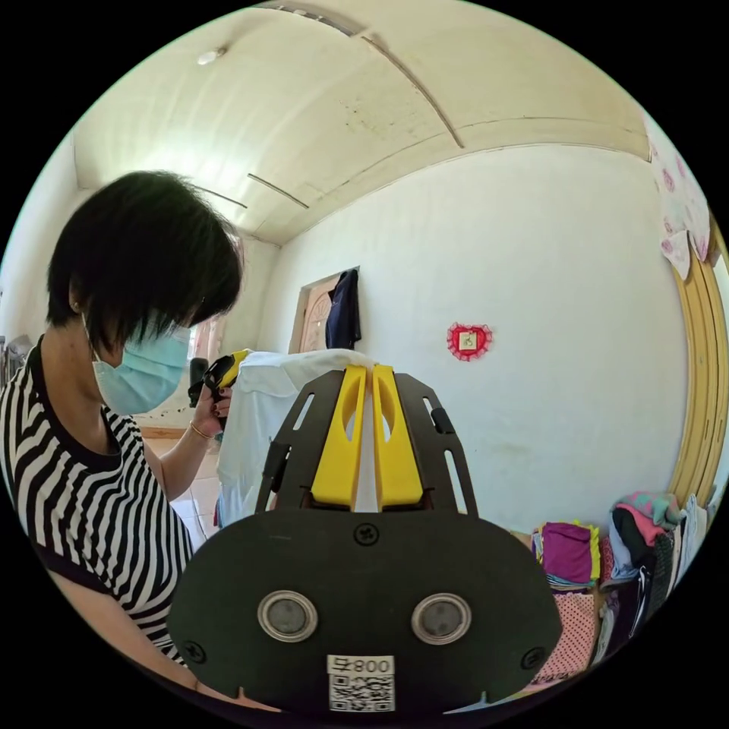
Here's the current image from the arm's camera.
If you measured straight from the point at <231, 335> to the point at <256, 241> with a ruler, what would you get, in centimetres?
157.4 cm

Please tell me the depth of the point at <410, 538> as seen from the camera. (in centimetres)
4.4 cm

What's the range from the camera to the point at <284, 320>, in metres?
2.689 m

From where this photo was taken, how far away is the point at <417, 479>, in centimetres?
6.3 cm

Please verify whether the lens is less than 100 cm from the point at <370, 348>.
No

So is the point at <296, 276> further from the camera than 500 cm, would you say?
No

